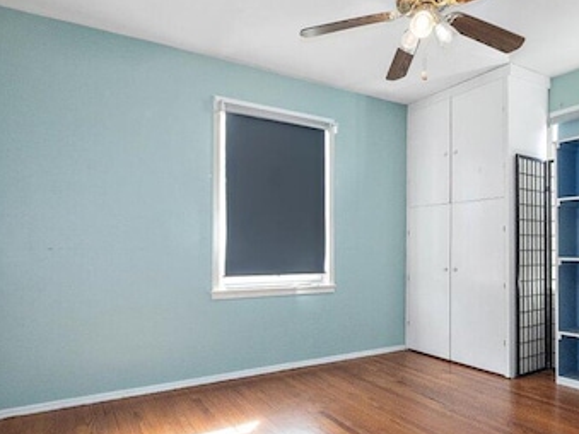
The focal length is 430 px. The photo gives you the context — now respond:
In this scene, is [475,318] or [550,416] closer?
[550,416]

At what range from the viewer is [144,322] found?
134 inches

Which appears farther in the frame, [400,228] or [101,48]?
[400,228]

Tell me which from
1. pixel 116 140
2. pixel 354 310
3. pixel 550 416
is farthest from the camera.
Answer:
pixel 354 310

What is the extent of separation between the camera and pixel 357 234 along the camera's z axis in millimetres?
4400

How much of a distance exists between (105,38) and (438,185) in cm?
316

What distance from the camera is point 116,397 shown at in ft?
10.7

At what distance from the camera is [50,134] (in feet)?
10.6

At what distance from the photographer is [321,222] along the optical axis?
4.25 m

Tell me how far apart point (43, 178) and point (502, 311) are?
12.2 ft

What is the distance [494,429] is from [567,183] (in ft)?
7.38

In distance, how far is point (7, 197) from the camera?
3.09 m

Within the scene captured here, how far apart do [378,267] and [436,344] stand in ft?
3.24

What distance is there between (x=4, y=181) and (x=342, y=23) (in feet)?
7.87

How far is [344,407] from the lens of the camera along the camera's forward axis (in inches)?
115

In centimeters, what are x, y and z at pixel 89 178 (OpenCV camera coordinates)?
(-141, -26, 332)

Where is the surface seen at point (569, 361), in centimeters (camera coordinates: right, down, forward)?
(245, 126, 343)

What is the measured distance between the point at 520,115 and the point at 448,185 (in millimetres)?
897

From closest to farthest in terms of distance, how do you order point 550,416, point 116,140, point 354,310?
point 550,416
point 116,140
point 354,310

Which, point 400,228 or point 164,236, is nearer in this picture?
point 164,236

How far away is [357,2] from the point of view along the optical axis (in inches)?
113

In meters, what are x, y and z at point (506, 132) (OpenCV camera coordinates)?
(1.92, -0.73, 3.65)

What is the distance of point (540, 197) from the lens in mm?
3794
